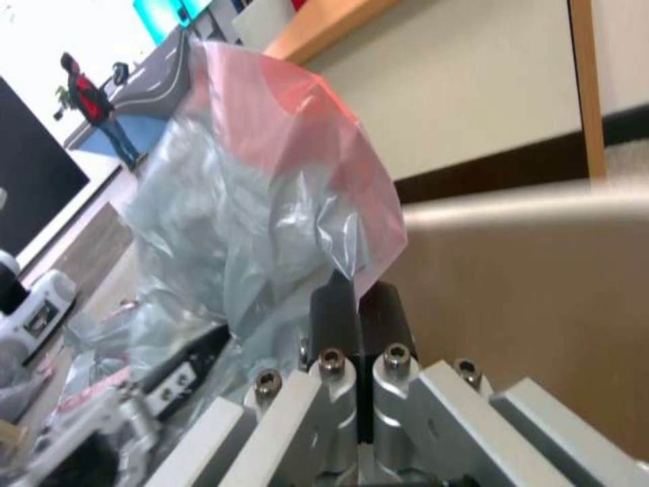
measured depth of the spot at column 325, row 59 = 37.3 cm
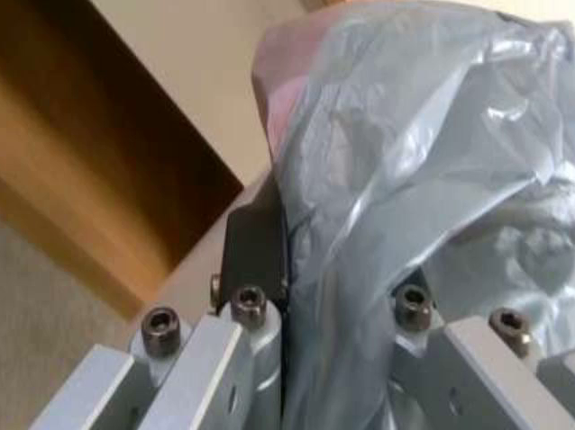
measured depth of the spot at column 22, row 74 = 49.0 cm
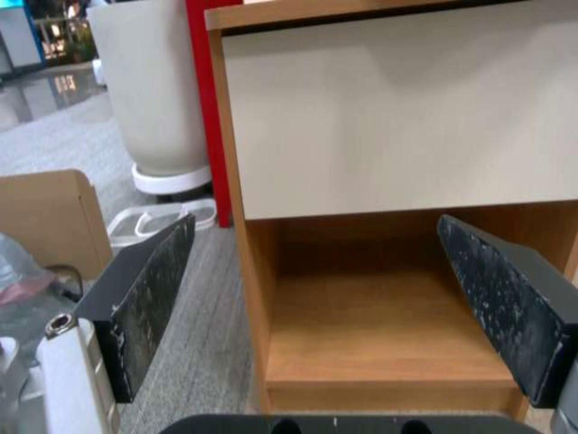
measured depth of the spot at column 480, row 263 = 9.7 cm
